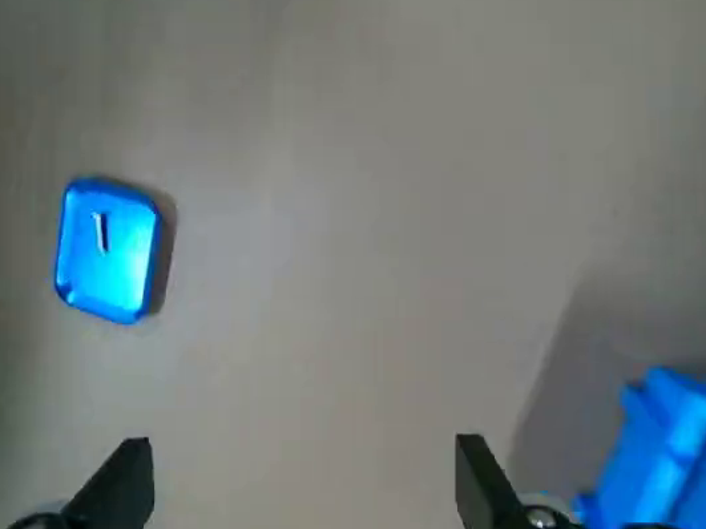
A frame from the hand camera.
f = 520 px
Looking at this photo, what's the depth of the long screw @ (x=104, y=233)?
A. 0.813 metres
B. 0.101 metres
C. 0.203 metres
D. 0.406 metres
D
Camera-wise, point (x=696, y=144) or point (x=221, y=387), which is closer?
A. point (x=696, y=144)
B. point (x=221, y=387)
A
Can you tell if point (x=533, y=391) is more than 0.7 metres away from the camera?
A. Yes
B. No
B
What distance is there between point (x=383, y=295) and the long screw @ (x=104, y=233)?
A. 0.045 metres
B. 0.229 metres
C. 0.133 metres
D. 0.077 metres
B
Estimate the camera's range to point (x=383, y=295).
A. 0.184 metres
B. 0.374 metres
B
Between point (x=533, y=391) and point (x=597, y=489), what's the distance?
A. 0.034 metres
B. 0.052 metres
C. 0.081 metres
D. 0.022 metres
C
